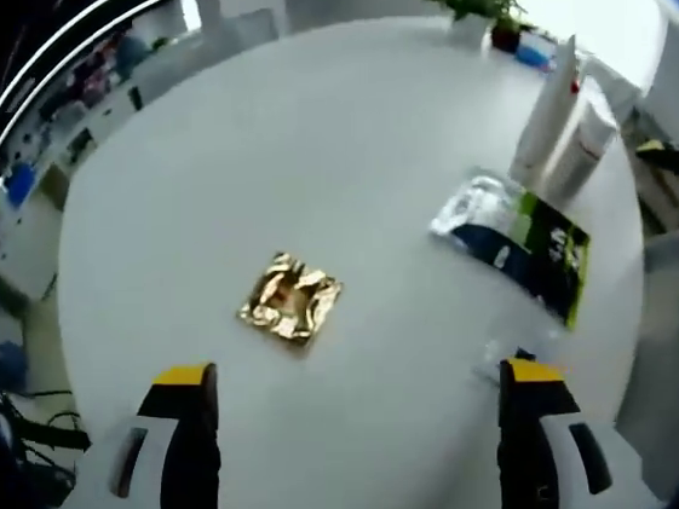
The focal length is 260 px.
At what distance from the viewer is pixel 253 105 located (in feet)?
1.187

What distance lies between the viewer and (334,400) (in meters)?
0.148

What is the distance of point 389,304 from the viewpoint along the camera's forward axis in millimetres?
178

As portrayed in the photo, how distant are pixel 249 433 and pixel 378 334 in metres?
0.117

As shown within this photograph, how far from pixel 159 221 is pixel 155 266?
64 millimetres

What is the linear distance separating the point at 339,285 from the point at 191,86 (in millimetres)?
735

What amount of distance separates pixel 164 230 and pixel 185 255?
60 millimetres

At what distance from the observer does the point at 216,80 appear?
499 millimetres

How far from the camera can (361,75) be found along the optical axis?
1.272 feet

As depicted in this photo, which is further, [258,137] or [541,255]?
[258,137]

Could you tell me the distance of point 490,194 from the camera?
0.216 m

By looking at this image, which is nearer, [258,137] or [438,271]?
[438,271]

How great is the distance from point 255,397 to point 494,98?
536mm

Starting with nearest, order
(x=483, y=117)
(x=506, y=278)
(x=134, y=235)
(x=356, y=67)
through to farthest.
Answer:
(x=506, y=278), (x=134, y=235), (x=483, y=117), (x=356, y=67)

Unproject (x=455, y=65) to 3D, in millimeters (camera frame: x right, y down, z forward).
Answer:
(259, -432, 423)

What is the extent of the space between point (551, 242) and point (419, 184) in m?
0.144

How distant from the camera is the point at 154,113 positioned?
1.556 ft

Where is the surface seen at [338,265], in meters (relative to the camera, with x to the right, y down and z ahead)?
(-0.001, 0.008, 0.198)

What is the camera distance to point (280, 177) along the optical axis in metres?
0.255

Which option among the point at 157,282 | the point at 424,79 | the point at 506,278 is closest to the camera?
the point at 506,278

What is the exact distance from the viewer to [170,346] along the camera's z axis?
17.4 centimetres

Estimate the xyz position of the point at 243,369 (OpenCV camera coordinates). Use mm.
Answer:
(-69, 82, 163)

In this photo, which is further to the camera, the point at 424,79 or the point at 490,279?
the point at 424,79
